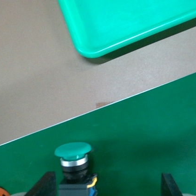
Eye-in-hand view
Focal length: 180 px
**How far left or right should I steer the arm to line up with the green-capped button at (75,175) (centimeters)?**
left: 3.6cm

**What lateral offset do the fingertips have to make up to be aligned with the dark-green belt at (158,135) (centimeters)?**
right: 5.2cm

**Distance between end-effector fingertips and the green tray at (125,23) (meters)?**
~0.226m

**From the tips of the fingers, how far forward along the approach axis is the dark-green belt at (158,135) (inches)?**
~1.7in

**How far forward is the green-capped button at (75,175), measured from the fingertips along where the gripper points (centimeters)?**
~1.8cm

